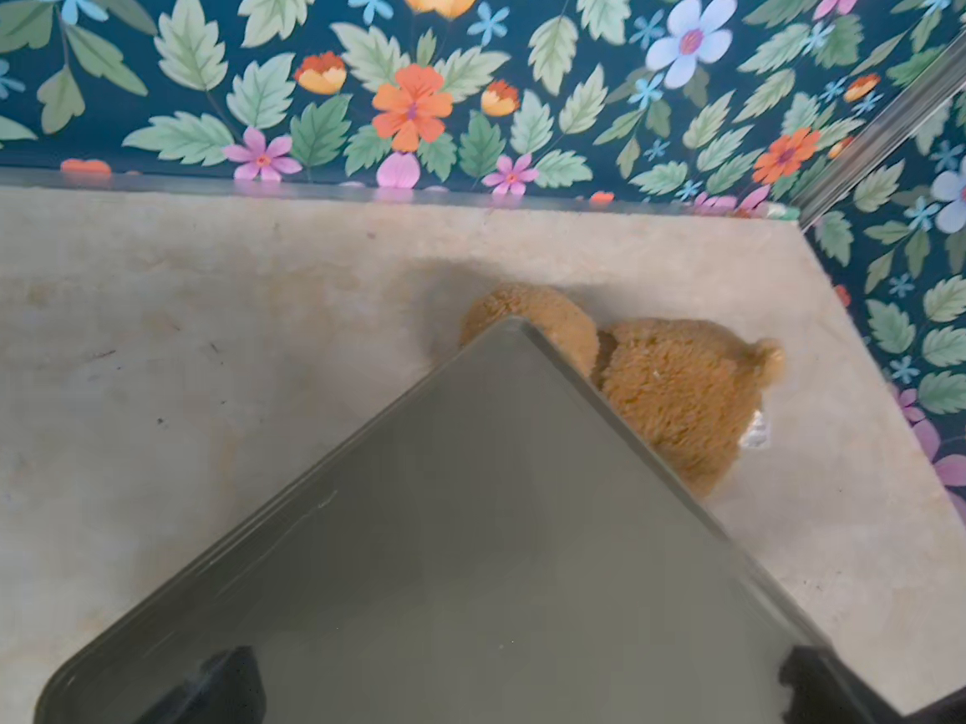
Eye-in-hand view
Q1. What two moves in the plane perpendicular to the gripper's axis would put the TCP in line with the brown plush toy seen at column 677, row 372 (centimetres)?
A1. 10.4 centimetres to the right, 10.0 centimetres down

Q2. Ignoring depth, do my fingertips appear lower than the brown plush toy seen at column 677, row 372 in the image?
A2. yes

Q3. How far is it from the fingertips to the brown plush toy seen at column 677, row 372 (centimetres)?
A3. 32.5 centimetres

